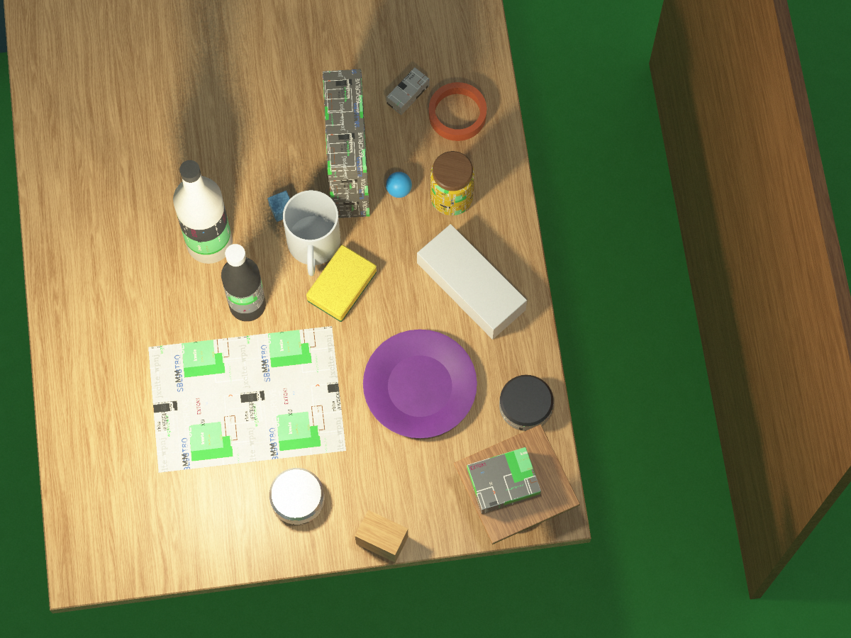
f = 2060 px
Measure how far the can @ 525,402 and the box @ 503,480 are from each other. About 0.6 feet.
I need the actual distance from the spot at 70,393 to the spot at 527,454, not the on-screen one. About 2.5 feet.
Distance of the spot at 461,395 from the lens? About 10.8 feet.
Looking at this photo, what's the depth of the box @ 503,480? About 10.1 feet.
